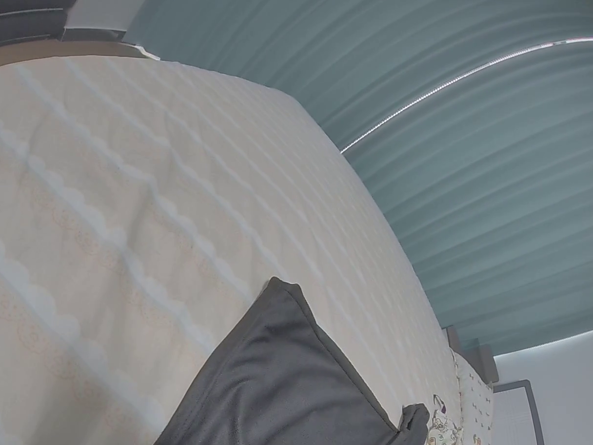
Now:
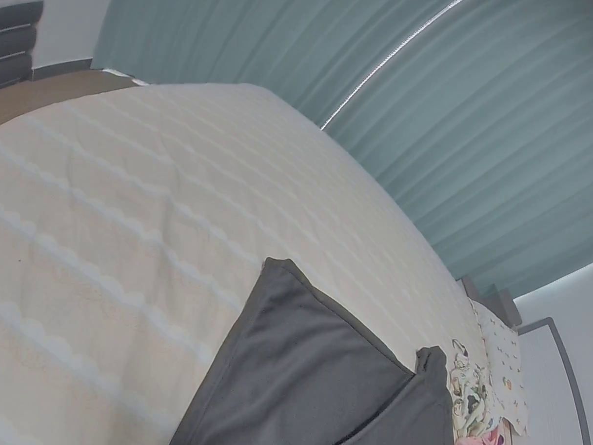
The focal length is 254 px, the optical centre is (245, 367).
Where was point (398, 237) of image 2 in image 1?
[398, 280]
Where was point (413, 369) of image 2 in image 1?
[398, 425]
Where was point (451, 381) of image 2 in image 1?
[429, 441]
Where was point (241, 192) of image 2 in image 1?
[244, 200]
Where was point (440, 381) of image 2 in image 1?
[419, 440]
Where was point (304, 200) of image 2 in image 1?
[313, 224]
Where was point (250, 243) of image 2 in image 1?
[243, 265]
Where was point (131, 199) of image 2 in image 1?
[101, 182]
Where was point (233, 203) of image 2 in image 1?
[232, 210]
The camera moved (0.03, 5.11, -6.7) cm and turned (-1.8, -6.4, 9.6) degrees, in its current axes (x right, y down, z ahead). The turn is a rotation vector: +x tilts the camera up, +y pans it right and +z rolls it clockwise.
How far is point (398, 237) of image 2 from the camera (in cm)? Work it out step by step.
In image 1: (398, 280)
Lens distortion: too large to triangulate
Depth ≈ 74.6 cm
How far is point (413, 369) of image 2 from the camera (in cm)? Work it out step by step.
In image 1: (398, 425)
Lens distortion: too large to triangulate
Depth ≈ 47.7 cm
